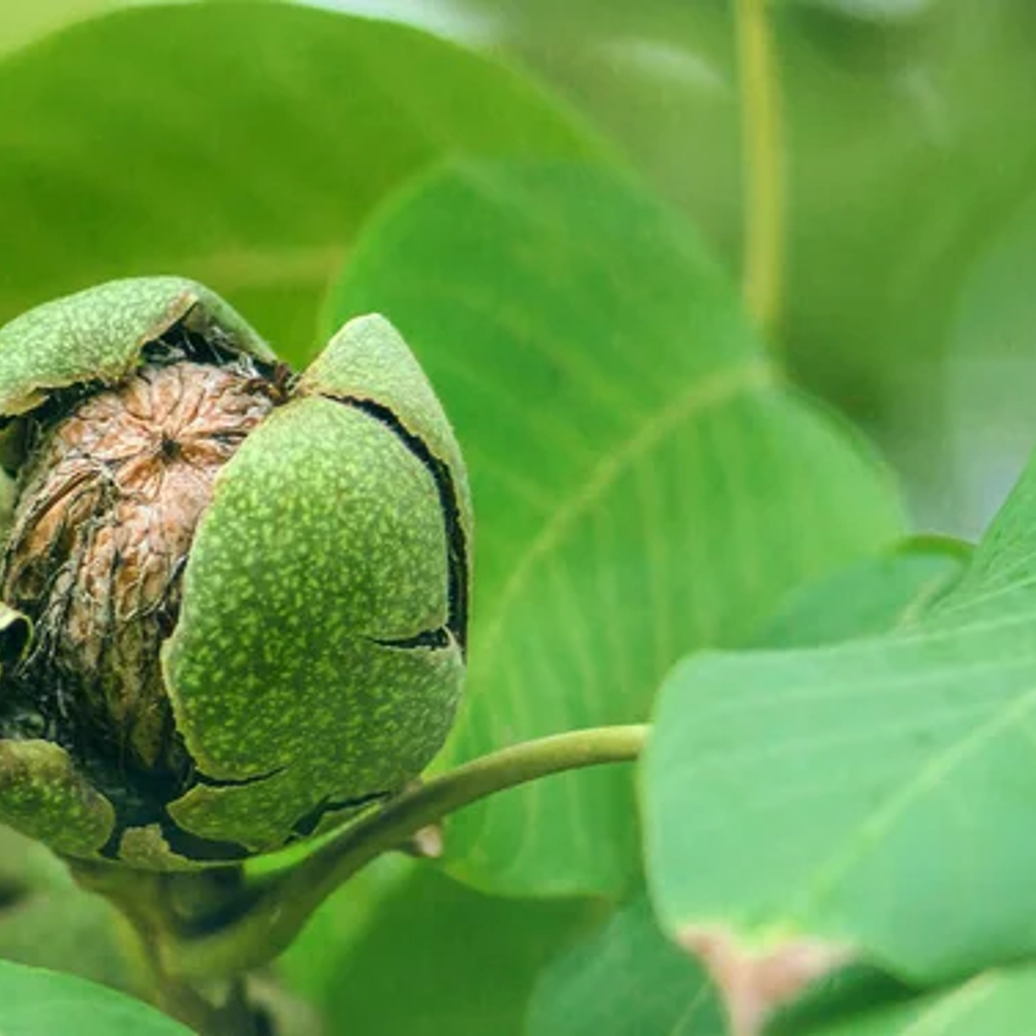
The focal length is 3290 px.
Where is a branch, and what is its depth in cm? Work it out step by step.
Location: (383, 836)
Edge pixels: (169, 968), (641, 726)
Apparent span = √((641 − 169)² + (968 − 726)²) = 530 px
Actual span ≈ 4.8 cm
Distance = focal length × actual span / apparent span = 3290 × 4.8 / 530 = 29.8 cm
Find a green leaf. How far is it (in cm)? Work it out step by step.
Location: (600, 476)
Edge pixels: (567, 169), (633, 877)
Apparent span = √((633 − 567)² + (877 − 169)²) = 711 px
Actual span ≈ 7.8 cm
Distance = focal length × actual span / apparent span = 3290 × 7.8 / 711 = 36.1 cm
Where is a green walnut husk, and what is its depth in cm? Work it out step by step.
Location: (193, 581)
Edge pixels: (39, 839), (364, 317)
Apparent span = √((364 − 39)² + (839 − 317)²) = 615 px
Actual span ≈ 5.2 cm
Distance = focal length × actual span / apparent span = 3290 × 5.2 / 615 = 27.8 cm
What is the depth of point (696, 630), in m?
0.360
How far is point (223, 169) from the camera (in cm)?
41.0
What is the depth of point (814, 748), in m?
0.243
